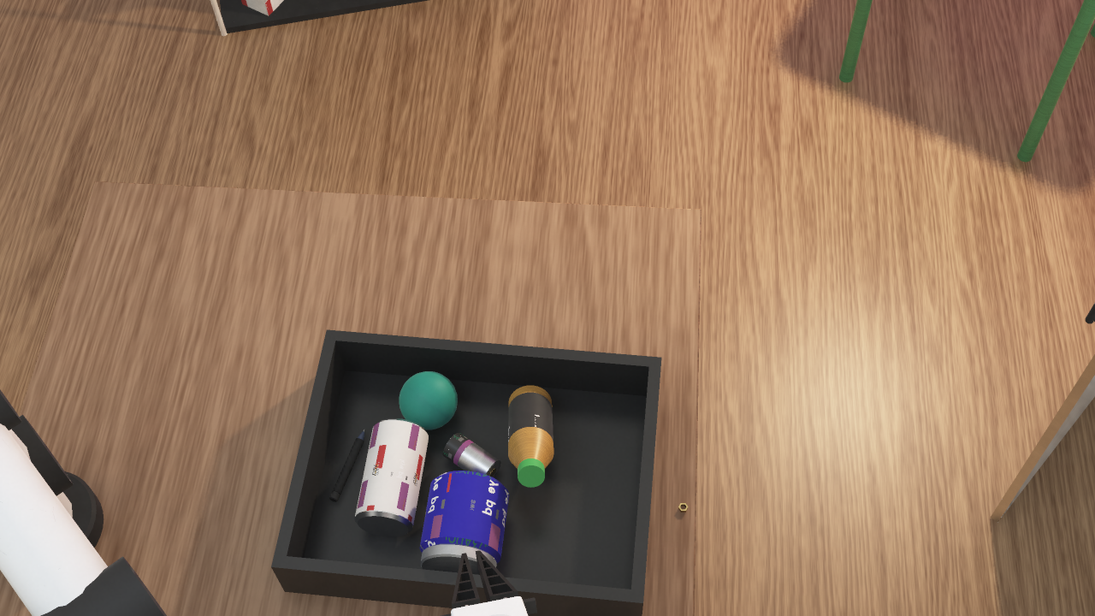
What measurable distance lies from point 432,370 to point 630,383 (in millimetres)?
241

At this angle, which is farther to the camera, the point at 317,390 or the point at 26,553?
the point at 317,390

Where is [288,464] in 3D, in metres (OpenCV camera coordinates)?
(-0.307, 0.186, 1.569)

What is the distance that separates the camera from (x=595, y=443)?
157.1 cm

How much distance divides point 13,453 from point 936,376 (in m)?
1.603

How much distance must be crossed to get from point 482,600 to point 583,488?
0.186 metres

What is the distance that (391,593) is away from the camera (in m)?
1.450

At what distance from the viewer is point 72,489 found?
152.0 cm

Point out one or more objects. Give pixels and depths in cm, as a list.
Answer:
- can (392, 477): 148.1 cm
- bottle (530, 434): 147.6 cm

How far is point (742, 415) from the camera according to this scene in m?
2.266

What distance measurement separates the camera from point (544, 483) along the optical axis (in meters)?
1.544

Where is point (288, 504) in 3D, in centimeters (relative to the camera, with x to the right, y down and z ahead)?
(-28.5, 21.7, 146.0)

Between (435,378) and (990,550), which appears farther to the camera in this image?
(990,550)

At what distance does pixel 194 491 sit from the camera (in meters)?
1.554

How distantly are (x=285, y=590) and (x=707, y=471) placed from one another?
921mm

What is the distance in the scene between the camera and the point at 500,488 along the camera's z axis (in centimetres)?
146.7

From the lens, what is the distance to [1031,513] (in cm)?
215.6
